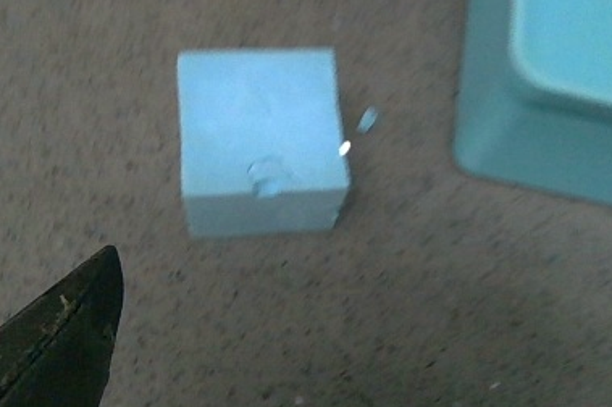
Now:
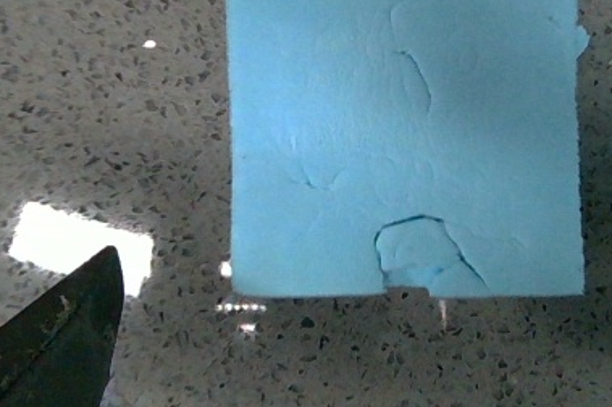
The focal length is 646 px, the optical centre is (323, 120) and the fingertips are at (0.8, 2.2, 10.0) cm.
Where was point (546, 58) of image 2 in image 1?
[322, 89]
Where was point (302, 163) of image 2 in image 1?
[214, 137]
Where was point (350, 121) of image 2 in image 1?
[235, 118]
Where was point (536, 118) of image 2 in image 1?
[319, 113]
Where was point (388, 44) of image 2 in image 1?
[251, 86]
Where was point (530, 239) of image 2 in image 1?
[319, 162]
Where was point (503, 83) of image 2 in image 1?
[302, 99]
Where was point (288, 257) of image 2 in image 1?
[208, 178]
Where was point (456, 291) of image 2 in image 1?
[288, 188]
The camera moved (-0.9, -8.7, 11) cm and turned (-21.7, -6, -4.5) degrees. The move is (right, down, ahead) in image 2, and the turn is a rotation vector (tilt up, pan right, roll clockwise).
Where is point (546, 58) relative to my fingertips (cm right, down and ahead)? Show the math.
Match in image 1: (322, 89)
Lens distortion: small
With the camera's turn undone = (322, 89) rotated by (21.7, 6, 4.5) degrees = (407, -172)
Shift in y = -172 - 58 = -230 px
Pixels from centre = -172 - 120 = -292 px
Depth = (focal length · move down - pixels from centre · move ahead) / shift = (646 · (-8.7) - (-292) · 11) / (-230) = (-5620.2 - (-3212)) / (-230) = -2408.2 / (-230) = 10.5 cm
Right of the camera = (x - centre x) · depth / focal length = (546 - 323) · 10.5 / 646 = 3.6 cm
Down from the camera = (y - centre y) · depth / focal length = (58 - 120) · 10.5 / 646 = -1.0 cm
Offset = (right, down, depth) - fingertips = (3.6, -1.0, 10.5) - (0.8, 2.2, 10.0) = (2.8, -3.2, 0.5) cm
Between the fingers? no
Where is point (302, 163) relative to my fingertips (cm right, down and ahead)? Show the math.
Match in image 1: (214, 137)
Lens distortion: small
With the camera's turn undone = (214, 137) rotated by (21.7, 6, 4.5) degrees = (287, -123)
Shift in y = -123 - 163 = -286 px
Pixels from centre = -123 - 120 = -243 px
Depth = (focal length · move down - pixels from centre · move ahead) / shift = (646 · (-8.7) - (-243) · 11) / (-286) = (-5620.2 - (-2673)) / (-286) = -2947.2 / (-286) = 10.3 cm
Right of the camera = (x - centre x) · depth / focal length = (302 - 323) · 10.3 / 646 = -0.3 cm
Down from the camera = (y - centre y) · depth / focal length = (163 - 120) · 10.3 / 646 = 0.7 cm
Offset = (right, down, depth) - fingertips = (-0.3, 0.7, 10.3) - (0.8, 2.2, 10.0) = (-1.1, -1.5, 0.3) cm
Between the fingers? maybe
